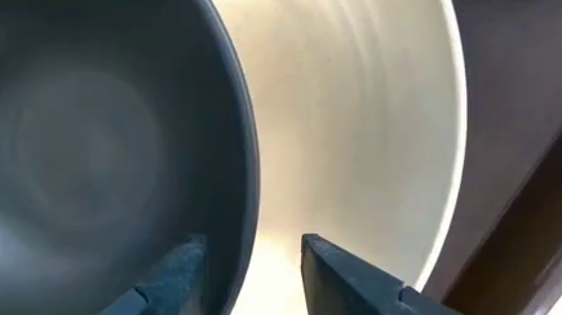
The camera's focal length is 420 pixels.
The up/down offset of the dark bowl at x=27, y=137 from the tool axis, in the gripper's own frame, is 1.5 cm up.
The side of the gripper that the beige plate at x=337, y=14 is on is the right.
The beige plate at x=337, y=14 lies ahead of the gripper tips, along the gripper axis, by 5.8 cm.
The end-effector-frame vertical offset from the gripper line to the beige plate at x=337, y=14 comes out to 5.8 cm up.
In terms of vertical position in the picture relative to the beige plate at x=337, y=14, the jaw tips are further down.
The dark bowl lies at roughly 15.8 cm from the camera.
